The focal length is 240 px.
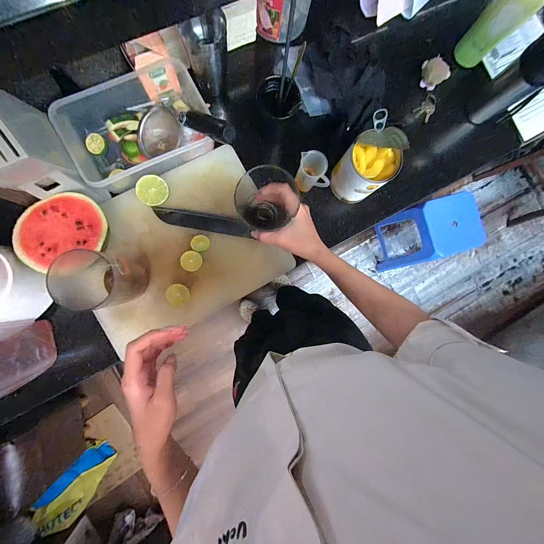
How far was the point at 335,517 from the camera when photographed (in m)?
0.149

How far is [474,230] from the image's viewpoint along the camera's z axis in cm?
108.2

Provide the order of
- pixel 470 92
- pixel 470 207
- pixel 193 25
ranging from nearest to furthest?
pixel 193 25 → pixel 470 92 → pixel 470 207

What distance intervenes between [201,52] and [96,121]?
0.254 m

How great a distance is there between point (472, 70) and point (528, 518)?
860 mm

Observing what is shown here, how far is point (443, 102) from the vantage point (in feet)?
2.173

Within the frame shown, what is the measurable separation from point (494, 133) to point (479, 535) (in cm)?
84.2

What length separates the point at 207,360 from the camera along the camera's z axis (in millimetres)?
1291

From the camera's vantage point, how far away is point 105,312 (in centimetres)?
46.2

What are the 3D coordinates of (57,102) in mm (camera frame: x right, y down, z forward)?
(-379, -298, 424)

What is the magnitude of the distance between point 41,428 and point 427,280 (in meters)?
1.919

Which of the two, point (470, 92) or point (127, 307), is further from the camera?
point (470, 92)

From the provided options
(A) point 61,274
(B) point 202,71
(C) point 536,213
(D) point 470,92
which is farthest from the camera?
(C) point 536,213

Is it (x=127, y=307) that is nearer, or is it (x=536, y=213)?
(x=127, y=307)

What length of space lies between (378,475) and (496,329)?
1.887 metres

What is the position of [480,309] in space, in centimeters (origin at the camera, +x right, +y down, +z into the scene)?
(128.9, 22.9, 148.2)

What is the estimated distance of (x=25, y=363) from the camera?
1.318 feet

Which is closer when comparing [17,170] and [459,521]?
[459,521]

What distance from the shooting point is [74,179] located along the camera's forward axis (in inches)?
16.30

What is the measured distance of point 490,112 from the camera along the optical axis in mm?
549

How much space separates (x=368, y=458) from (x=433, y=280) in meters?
1.590

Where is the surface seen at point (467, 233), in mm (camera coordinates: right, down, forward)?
(895, -177, 1102)

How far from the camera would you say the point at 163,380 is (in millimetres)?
276
